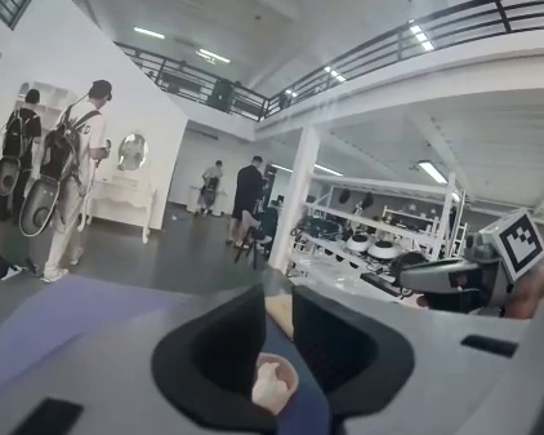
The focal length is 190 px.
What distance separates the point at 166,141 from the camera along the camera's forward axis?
277.9cm

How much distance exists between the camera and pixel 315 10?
294.7 cm

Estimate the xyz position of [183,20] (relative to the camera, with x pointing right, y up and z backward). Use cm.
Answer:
(-286.8, 605.1, -393.3)

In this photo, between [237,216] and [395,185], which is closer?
[395,185]

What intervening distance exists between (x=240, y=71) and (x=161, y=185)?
629.1cm

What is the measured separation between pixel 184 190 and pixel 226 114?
2462mm

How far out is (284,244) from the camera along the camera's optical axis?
122.93 inches

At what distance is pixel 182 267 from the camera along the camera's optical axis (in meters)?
2.364

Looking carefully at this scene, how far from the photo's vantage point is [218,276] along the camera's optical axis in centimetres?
244.3

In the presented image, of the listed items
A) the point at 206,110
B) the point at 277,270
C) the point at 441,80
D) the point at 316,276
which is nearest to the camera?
the point at 441,80

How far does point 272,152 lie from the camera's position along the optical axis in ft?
18.831

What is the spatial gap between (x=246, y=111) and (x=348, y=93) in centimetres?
360.1

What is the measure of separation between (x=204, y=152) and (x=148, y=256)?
3.760 metres

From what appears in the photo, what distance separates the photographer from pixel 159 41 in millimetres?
4858

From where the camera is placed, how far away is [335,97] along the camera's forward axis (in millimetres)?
2239

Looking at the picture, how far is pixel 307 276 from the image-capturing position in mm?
3247

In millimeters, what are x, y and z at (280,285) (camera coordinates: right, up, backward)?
(113, -959, -2683)

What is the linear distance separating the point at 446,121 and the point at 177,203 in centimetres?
623.4

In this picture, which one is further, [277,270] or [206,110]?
[206,110]

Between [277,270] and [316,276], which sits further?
[277,270]

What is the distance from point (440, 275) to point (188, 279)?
2.395 metres

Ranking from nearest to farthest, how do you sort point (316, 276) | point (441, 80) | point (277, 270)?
point (441, 80) → point (316, 276) → point (277, 270)

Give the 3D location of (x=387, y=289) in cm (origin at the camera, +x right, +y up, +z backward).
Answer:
(145.8, -96.0, -223.6)
